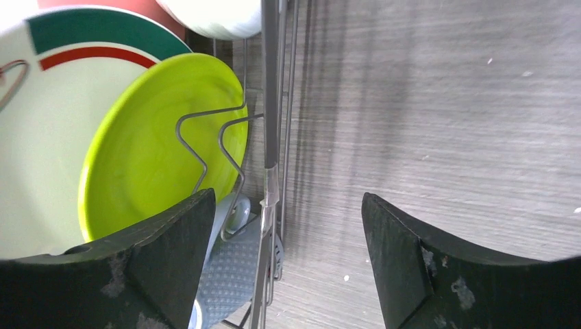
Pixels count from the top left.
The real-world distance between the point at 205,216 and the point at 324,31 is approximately 16.3 cm.
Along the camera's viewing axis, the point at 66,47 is 17.2 cm out.
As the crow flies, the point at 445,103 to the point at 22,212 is 28.1 cm.
